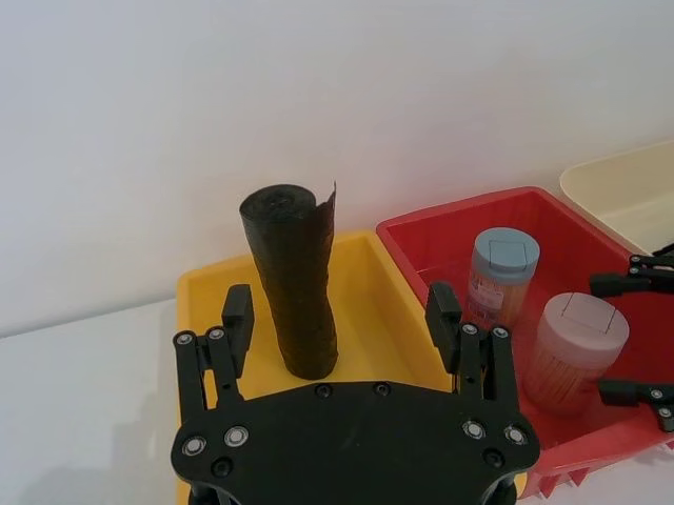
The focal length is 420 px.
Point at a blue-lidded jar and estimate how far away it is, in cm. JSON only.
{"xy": [507, 253], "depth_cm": 34.1}
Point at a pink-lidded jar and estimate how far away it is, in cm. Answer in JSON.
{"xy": [583, 331], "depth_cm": 27.6}
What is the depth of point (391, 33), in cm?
35.2
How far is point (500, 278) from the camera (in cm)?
34.1
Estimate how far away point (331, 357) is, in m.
0.35
